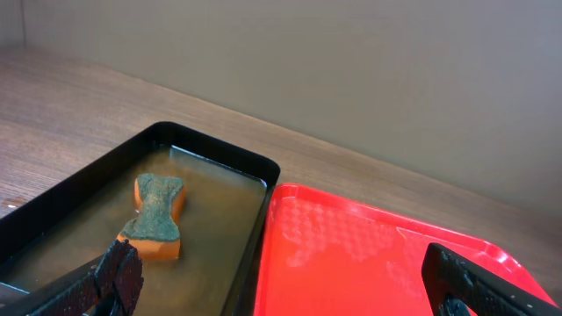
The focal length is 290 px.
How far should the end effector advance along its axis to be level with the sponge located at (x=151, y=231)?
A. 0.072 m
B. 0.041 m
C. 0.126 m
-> C. 0.126 m
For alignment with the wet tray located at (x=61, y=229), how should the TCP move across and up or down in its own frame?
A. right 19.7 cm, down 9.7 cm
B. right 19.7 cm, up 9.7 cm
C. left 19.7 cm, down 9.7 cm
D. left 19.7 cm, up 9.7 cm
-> C. left 19.7 cm, down 9.7 cm
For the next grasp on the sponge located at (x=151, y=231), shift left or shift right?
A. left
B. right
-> A. left
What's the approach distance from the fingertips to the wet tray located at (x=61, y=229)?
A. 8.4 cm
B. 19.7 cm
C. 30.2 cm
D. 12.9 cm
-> D. 12.9 cm
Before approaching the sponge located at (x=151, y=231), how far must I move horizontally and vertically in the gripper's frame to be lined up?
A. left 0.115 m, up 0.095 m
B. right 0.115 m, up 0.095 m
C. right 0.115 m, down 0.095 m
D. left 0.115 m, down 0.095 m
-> D. left 0.115 m, down 0.095 m
